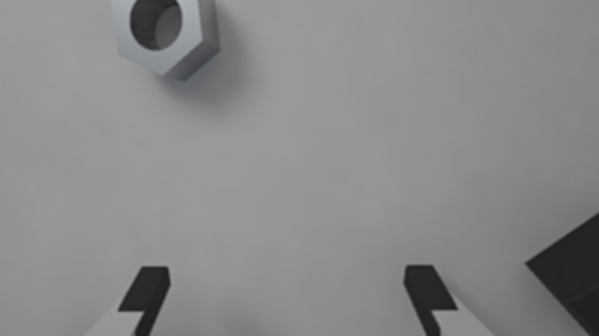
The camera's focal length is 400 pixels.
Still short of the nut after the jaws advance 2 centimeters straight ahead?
Yep.
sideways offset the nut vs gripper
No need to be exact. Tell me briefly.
For the nut: 4 centimeters to the left.
